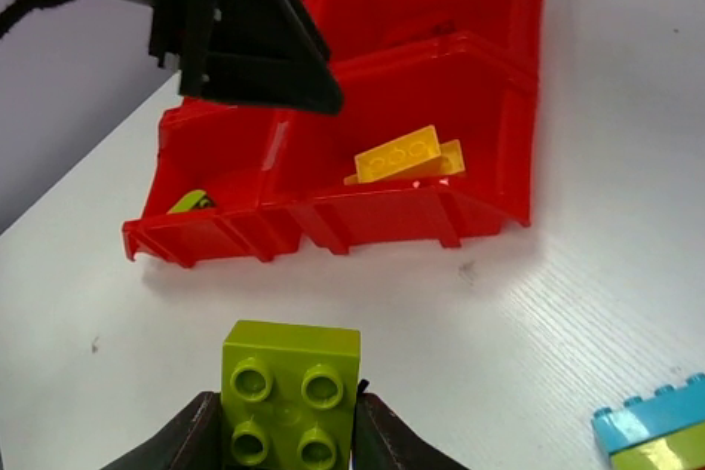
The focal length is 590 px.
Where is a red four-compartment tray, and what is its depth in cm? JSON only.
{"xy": [434, 46], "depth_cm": 40.7}
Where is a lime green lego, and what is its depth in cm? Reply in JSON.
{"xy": [288, 375], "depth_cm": 13.2}
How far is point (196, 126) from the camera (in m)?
0.52
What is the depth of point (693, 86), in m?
0.39
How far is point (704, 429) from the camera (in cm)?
28.0
